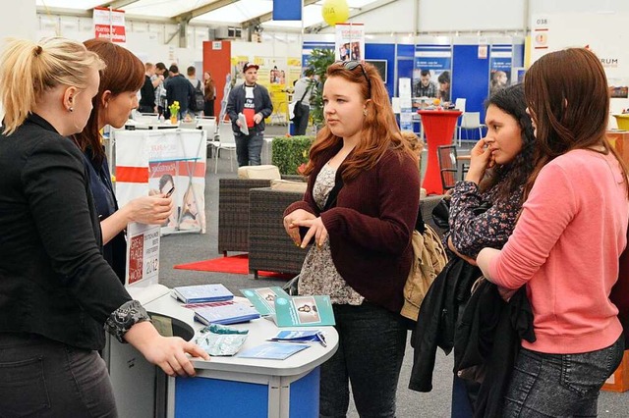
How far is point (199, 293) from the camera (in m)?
2.705
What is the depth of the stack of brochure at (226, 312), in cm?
250.4
